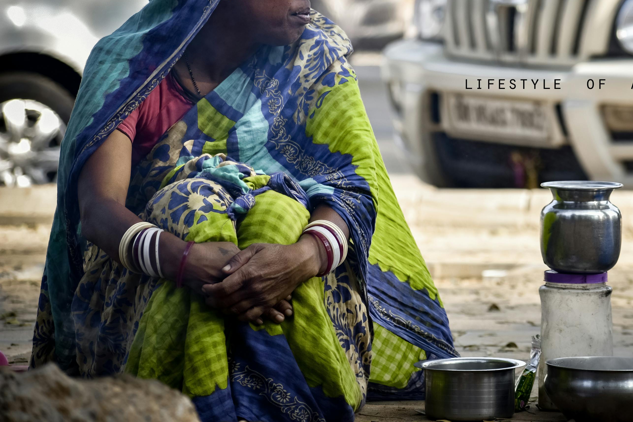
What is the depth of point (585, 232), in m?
5.860
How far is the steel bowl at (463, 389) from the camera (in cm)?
571.6
